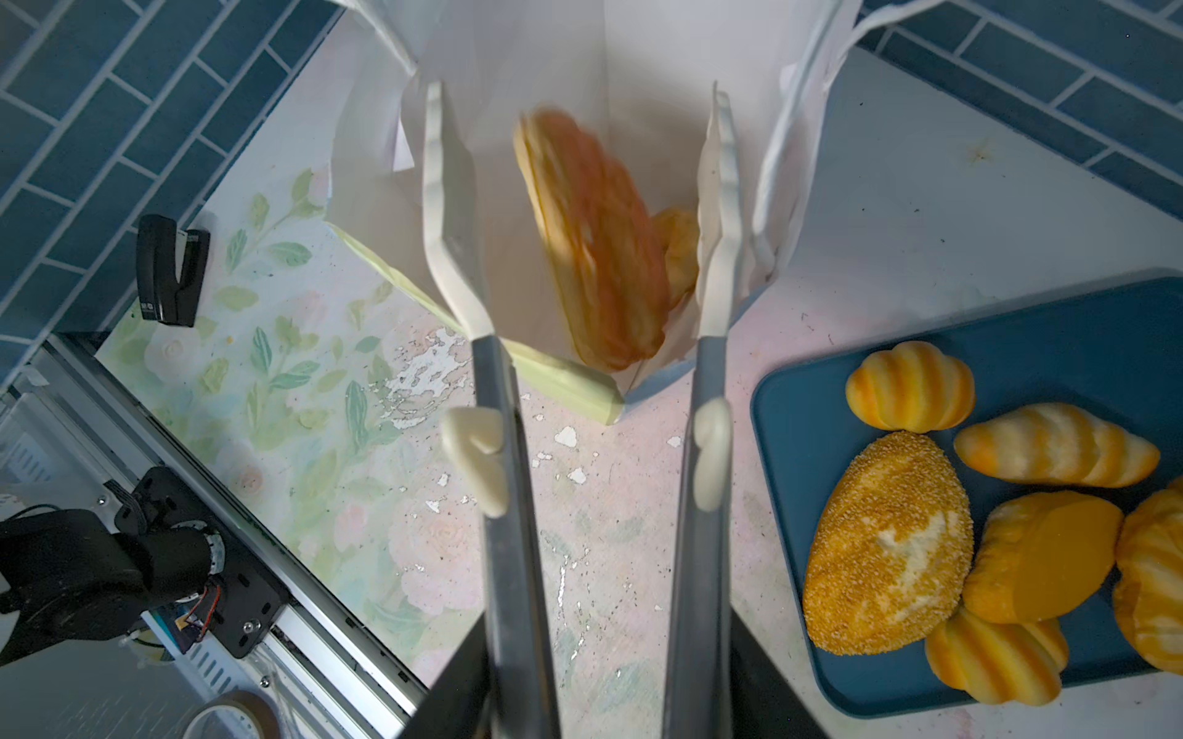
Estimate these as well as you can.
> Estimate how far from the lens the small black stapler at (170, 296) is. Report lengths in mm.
Approximately 438mm.
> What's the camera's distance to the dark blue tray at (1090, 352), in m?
Approximately 0.351m.
